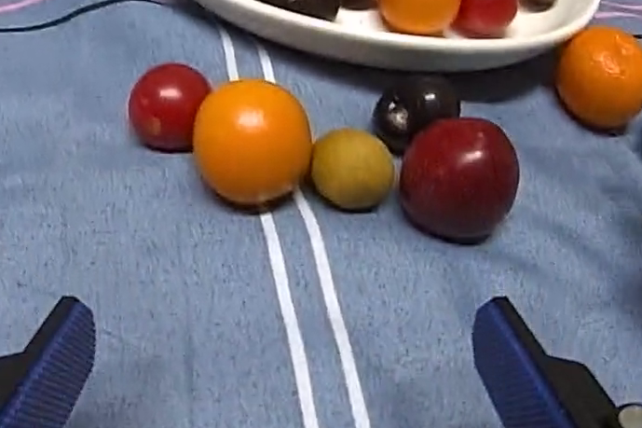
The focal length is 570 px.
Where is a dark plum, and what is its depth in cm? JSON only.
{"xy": [415, 110], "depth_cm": 19.9}
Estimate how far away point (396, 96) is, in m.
0.204
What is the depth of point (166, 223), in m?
0.178
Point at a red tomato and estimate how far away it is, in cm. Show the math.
Pixel: (168, 105)
Edges: (152, 149), (179, 63)
Size in pixels = sqrt((179 - 152)^2 + (149 - 63)^2) = 90 px
Real size: about 3.1 cm
Distance from the camera = focal length * real size / size in pixels = 570 * 3.1 / 90 = 19.6 cm
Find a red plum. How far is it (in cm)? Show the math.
Pixel: (459, 180)
Edges: (444, 239), (474, 118)
Size in pixels = sqrt((474 - 444)^2 + (239 - 118)^2) = 125 px
Real size: about 4.0 cm
Distance from the camera = focal length * real size / size in pixels = 570 * 4.0 / 125 = 18.2 cm
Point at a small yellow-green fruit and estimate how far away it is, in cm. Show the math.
Pixel: (352, 169)
Edges: (311, 164), (396, 176)
Size in pixels = sqrt((396 - 311)^2 + (176 - 164)^2) = 86 px
Real size: about 2.8 cm
Distance from the camera = focal length * real size / size in pixels = 570 * 2.8 / 86 = 18.6 cm
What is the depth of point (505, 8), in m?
0.245
